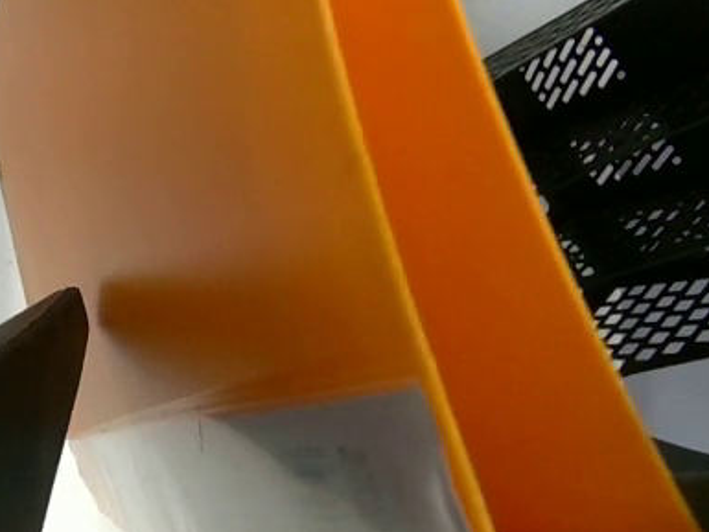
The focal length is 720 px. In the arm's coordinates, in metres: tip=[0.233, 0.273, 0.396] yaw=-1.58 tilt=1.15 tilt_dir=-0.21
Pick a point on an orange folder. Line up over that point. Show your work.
Orange folder: pixel (225, 146)
Spot straight below the gripper: (20, 362)
Gap right in the image ~ -0.022 m (measured parallel to the ground, though from here the point appears right of the landing spot)
Gap up in the image ~ 0.015 m
Image right, in the arm's axes = (cos(yaw), sin(yaw)) = (cos(-1.58), sin(-1.58)) = (-0.009, -1.000)
Image up, in the arm's axes = (-sin(yaw), cos(yaw)) = (1.000, -0.009)
Move = gap right * image right + gap up * image up = -0.022 * (-0.009, -1.000) + 0.015 * (1.000, -0.009) = (0.015, 0.022) m
New position = tip + move = (0.233, 0.273) + (0.015, 0.022) = (0.248, 0.295) m
Length of the move = sqrt(0.015**2 + 0.022**2) = 0.027 m
Lined up to begin with (within 0.02 m)? 0.027 >= 0.02, so no
